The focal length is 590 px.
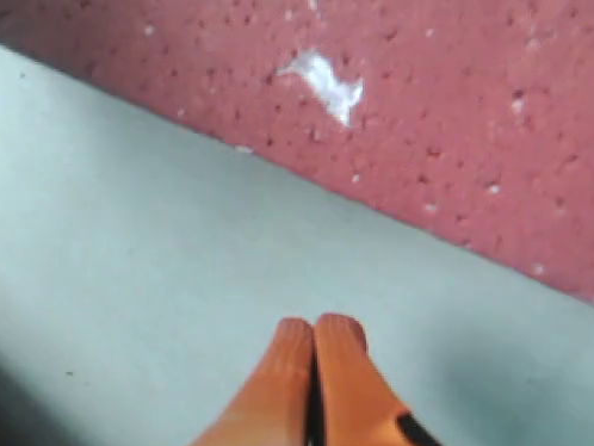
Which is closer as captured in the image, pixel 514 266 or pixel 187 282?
pixel 514 266

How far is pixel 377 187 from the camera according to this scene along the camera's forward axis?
0.110 m

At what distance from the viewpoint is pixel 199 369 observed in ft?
0.594

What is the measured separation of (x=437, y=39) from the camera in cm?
10.4

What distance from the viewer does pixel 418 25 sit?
0.105 metres

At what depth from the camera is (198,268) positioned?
0.178m

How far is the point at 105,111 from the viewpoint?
18.2 centimetres

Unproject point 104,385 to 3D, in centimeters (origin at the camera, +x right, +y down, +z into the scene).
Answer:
(-6.1, 5.1, 19.1)

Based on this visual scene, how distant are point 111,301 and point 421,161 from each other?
0.119 metres

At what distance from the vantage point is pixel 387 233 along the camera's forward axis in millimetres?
161

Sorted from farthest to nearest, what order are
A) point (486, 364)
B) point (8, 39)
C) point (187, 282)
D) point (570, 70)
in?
point (187, 282), point (486, 364), point (8, 39), point (570, 70)

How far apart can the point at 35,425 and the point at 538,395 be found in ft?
0.515

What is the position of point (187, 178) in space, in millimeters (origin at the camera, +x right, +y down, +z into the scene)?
(-33, -13, 177)

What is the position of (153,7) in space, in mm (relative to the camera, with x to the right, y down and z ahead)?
(-29, -43, 119)

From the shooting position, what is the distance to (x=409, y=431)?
3.06 inches

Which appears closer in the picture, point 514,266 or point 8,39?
point 514,266

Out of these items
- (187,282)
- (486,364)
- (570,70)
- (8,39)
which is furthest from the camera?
(187,282)

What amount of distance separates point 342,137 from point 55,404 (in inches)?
5.64

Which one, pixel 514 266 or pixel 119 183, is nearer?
pixel 514 266

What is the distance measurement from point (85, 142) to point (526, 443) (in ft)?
0.504

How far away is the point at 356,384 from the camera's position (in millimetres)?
89
